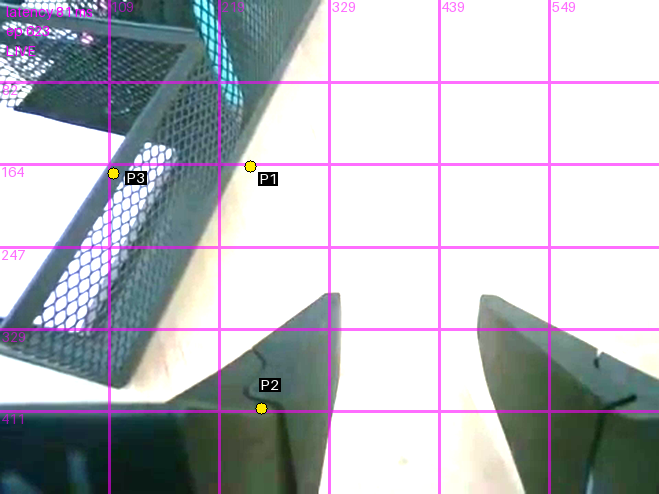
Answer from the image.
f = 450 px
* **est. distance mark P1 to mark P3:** 7 centimeters
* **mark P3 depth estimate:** 13 centimeters
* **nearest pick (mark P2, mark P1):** Mark P2
